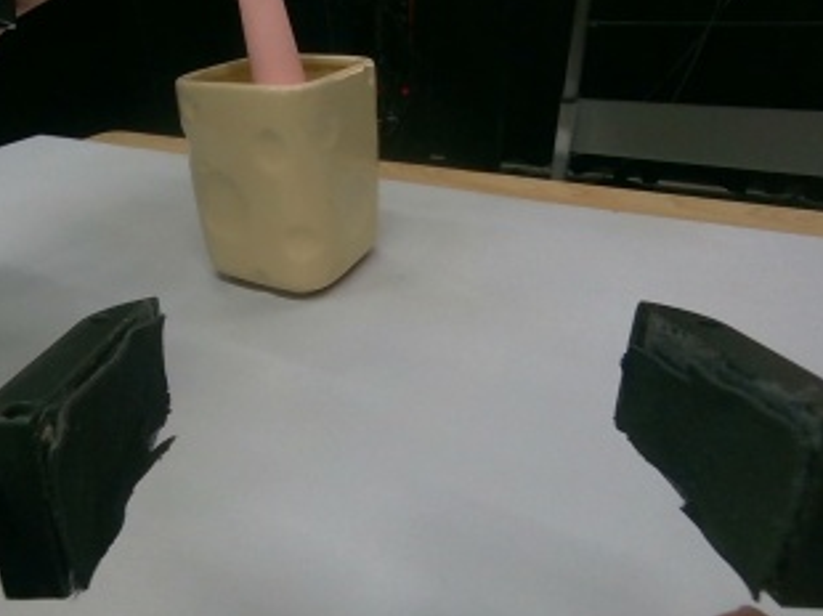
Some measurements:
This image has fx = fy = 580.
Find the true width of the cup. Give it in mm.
I'd put it at 97 mm.
